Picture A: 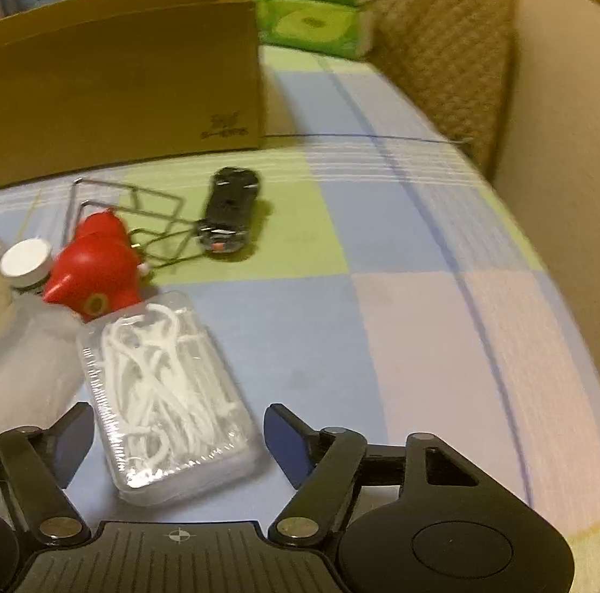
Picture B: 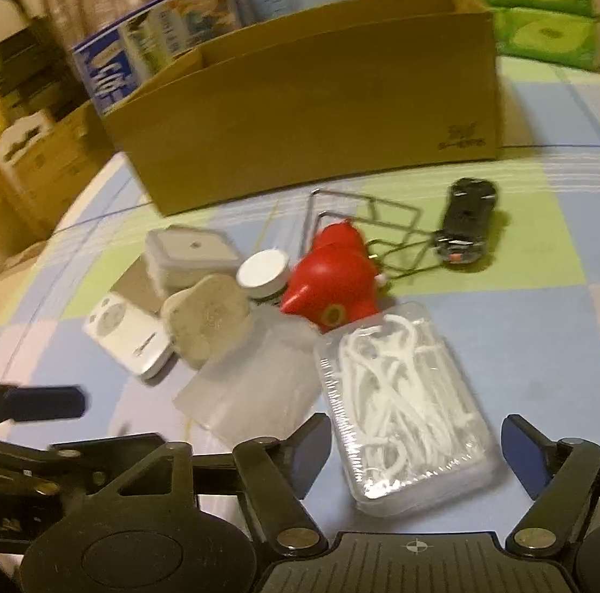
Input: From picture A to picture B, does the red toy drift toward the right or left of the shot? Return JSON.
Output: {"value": "right"}
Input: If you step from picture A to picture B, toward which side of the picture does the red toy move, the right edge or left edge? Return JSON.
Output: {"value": "right edge"}
